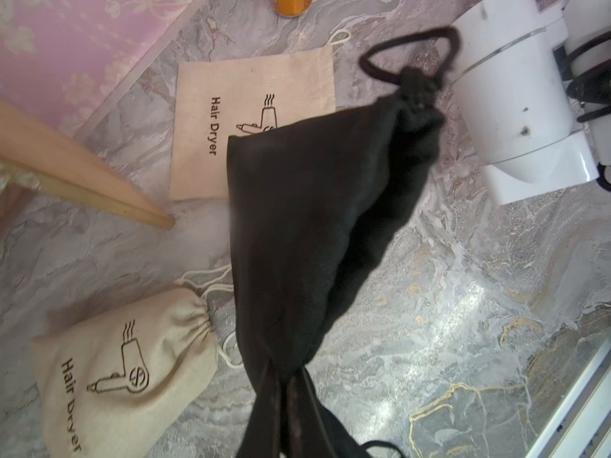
The point at (107,421) or the point at (266,80): which one is nearer the camera?
point at (107,421)
Checking: how far is the point at (466,235) from my camera right now? Report lengths in millimeters. Digits only.
348
Pick the nearer of the point at (121,108) and the point at (518,311).
point at (518,311)
How far is the point at (457,237) from me, looking through this camera? Report lengths in millimeters. Digits only.
347
Quick check: how far is the point at (121,108) from the point at (457,237)? Report lengths in millimeters. Digits only.
528
